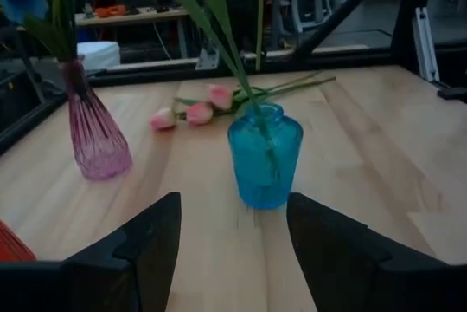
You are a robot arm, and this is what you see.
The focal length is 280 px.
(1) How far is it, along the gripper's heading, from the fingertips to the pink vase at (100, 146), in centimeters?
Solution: Around 23.1 centimeters forward.
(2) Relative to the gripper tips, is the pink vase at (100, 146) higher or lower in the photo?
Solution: The pink vase at (100, 146) is higher in the photo.
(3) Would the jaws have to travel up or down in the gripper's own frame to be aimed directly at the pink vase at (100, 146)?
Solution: Shift down.
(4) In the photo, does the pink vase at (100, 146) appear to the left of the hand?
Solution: yes
